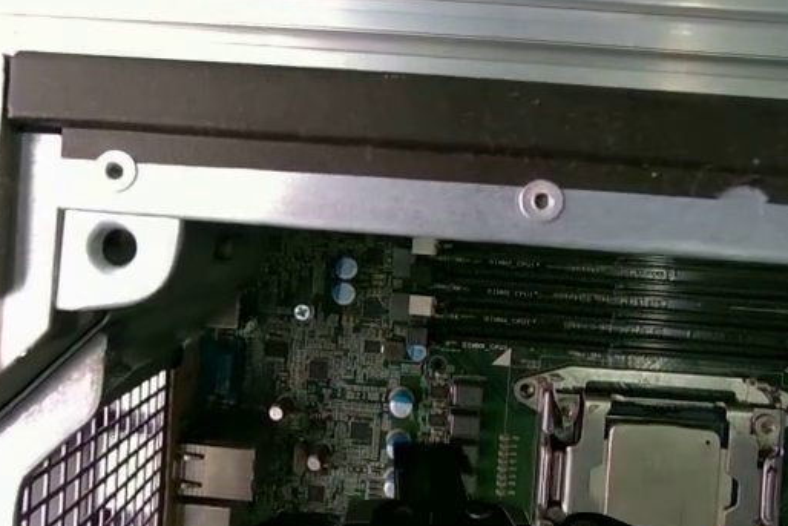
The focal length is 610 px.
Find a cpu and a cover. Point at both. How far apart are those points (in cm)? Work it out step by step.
Cpu: at (664, 465), depth ≈ 20.6 cm
Cover: at (577, 443), depth ≈ 20.9 cm
Difference across the image ≈ 3.0 cm
Depth difference = 20.9 − 20.6 = 0.3 cm
Total distance = √(difference across the image² + depth difference²) = √(3.0² + 0.3²) = 3.0 cm
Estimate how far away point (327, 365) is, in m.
0.218
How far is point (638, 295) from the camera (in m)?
0.214
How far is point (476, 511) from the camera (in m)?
0.111
